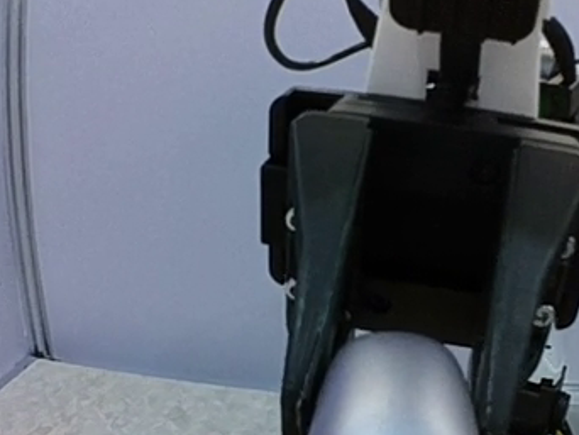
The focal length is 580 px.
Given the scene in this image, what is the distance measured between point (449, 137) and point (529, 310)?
0.054 m

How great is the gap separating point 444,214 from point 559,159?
38 mm

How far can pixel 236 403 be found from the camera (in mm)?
780

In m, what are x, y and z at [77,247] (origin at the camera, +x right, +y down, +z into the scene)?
(-0.352, 0.045, 0.913)

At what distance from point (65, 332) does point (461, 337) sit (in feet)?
3.039

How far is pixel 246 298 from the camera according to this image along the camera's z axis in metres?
0.856

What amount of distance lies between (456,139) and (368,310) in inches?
2.29

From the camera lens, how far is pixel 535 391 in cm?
53.5

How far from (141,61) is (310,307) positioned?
783 mm

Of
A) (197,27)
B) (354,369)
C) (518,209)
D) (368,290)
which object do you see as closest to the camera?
(354,369)

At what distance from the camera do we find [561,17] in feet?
2.202

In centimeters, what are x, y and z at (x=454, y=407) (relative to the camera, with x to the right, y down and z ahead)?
(2.6, 3.0, 8.5)

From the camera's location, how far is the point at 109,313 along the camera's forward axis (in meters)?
0.924

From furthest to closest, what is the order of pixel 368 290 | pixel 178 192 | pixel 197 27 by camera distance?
pixel 178 192
pixel 197 27
pixel 368 290

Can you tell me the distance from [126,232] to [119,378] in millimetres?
223

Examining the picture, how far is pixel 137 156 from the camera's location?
2.791ft

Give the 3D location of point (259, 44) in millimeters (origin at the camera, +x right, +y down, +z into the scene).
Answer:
(-45, -237, 774)

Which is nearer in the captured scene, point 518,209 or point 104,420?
point 518,209

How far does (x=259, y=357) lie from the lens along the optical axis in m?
0.872

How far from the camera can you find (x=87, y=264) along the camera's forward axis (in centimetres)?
91.4

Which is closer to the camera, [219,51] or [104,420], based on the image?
[104,420]

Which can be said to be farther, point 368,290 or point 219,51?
point 219,51

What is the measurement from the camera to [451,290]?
0.530 ft
